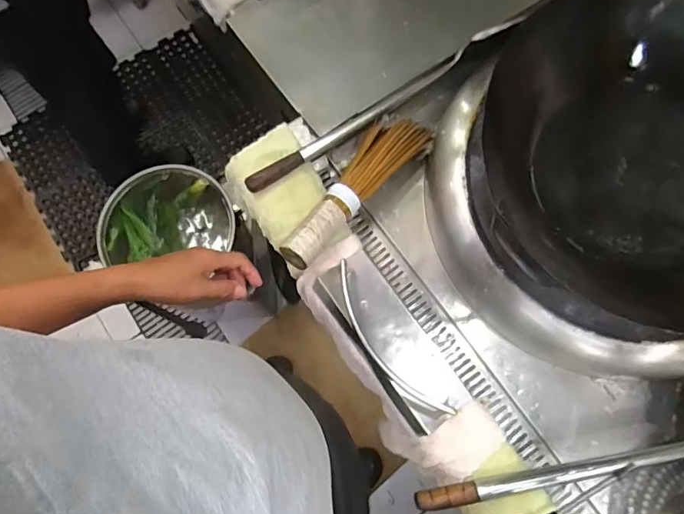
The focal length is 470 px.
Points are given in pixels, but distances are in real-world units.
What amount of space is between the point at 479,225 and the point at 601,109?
0.208 metres

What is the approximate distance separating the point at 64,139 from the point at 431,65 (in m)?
1.349

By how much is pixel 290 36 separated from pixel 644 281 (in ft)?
2.056

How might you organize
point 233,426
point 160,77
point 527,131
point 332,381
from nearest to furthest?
point 233,426 < point 527,131 < point 332,381 < point 160,77

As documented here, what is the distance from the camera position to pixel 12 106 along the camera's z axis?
1.584 metres

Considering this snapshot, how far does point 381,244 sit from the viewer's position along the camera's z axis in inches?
29.00

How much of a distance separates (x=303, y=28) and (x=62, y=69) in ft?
3.501

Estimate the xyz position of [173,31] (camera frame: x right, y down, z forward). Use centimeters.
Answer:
(-59.4, -79.3, 164.8)

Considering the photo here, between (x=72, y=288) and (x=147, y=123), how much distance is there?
4.152ft

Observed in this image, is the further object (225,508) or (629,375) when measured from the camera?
(629,375)

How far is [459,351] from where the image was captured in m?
0.696

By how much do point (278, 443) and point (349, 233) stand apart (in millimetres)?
380

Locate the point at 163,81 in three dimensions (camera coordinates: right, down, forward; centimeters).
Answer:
(-61.7, -60.6, 161.6)

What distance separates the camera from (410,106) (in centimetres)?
78.5

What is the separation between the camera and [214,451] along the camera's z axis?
1.001ft

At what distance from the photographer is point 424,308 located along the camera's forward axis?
2.332ft

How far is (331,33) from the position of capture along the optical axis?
0.772 metres

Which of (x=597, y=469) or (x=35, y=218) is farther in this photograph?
(x=35, y=218)

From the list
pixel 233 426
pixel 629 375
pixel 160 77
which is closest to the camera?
pixel 233 426

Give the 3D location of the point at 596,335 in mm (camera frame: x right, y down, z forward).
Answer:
(328, 102, 612)

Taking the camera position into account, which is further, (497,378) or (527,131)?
(497,378)

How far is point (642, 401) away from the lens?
670 mm

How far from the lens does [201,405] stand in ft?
1.072
